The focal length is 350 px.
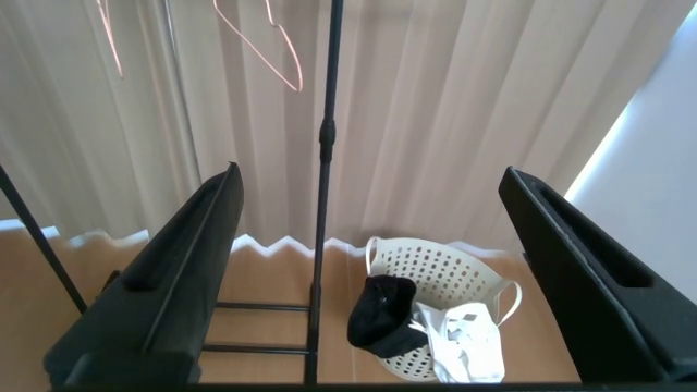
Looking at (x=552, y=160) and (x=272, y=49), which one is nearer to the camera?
(x=272, y=49)

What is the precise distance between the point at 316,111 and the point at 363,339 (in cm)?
68.8

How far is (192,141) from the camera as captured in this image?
3.744 ft

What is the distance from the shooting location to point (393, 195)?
4.658 feet

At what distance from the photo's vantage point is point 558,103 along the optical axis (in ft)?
3.765

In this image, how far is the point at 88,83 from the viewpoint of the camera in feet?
3.422

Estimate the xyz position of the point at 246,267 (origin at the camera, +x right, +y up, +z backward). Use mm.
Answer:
(-408, -294, -1460)

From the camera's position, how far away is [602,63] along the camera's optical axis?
3.474ft

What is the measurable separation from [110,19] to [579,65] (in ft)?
4.398

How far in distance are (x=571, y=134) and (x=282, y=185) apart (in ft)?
3.457

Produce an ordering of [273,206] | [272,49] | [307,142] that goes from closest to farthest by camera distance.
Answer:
[272,49], [307,142], [273,206]

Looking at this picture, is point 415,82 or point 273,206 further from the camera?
point 273,206

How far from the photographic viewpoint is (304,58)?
1.028 metres

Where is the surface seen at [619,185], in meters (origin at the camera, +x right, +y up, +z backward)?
(0.921, 0.035, -1.183)

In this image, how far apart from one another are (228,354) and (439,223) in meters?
0.960

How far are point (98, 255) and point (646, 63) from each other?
6.682ft

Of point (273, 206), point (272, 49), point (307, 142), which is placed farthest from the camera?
point (273, 206)

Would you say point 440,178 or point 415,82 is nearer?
point 415,82

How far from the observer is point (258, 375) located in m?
1.137

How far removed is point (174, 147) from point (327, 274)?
2.477 ft

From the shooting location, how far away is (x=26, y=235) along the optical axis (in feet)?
4.798

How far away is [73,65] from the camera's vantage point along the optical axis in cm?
100.7

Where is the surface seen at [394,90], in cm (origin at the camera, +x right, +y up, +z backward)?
(15.3, 32.8, -110.7)
